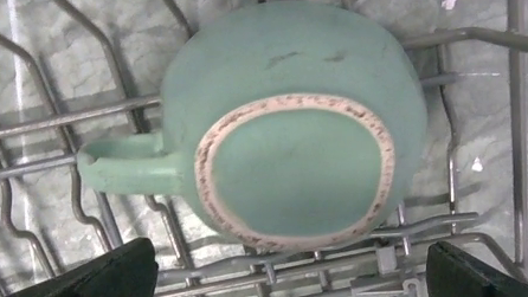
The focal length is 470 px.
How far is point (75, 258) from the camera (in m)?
0.204
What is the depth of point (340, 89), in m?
0.112
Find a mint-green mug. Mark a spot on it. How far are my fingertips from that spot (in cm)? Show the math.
Where the fingertips would meet: pixel (298, 247), depth ≈ 14.9 cm
Mint-green mug: pixel (300, 91), depth ≈ 11.0 cm
Forward = object depth - fingertip depth = 11.0 - 14.9 = -3.9 cm
Right of the fingertips ≈ 0.1 cm
Down from the fingertips ≈ -4.1 cm
Straight-line distance = sqrt(forward^2 + right^2 + down^2) = sqrt((-3.9)^2 + 0.1^2 + (-4.1)^2) = 5.7 cm
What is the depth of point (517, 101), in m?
0.183
